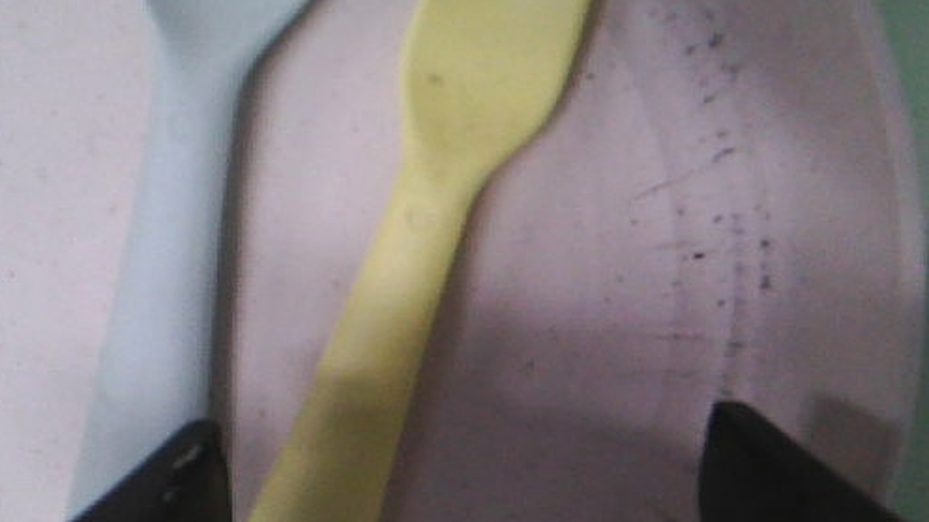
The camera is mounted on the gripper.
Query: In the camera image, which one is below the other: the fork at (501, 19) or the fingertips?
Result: the fingertips
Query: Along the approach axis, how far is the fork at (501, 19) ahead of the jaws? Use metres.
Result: 0.047
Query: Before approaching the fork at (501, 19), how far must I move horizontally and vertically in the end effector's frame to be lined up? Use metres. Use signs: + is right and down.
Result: 0.003, -0.051
